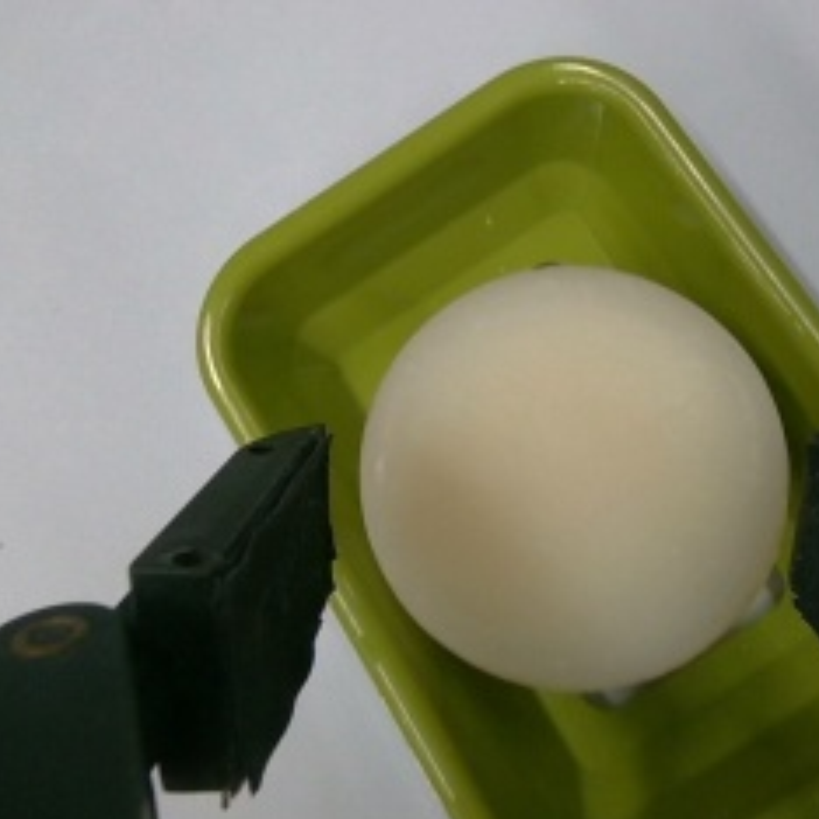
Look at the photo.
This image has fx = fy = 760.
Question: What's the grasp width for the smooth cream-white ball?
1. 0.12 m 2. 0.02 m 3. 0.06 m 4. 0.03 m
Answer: 3

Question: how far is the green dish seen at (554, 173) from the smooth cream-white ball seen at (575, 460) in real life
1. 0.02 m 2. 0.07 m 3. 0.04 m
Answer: 2

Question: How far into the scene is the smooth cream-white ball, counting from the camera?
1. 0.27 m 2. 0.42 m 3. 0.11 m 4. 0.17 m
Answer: 3

